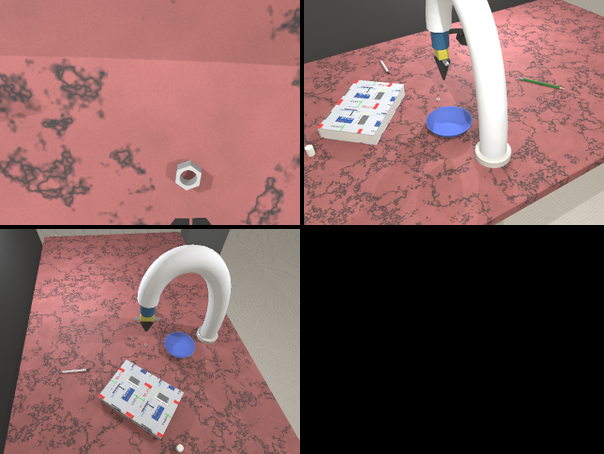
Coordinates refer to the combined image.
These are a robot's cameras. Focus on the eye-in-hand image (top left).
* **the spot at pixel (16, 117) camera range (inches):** 7.5
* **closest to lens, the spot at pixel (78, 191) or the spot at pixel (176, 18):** spot at pixel (176, 18)
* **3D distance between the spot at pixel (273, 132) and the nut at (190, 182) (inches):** 1.5
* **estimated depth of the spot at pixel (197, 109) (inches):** 7.2
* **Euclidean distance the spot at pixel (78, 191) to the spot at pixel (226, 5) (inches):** 3.8
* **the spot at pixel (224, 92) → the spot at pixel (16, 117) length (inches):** 3.2
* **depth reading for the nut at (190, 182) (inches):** 7.5
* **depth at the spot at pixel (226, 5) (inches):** 6.6
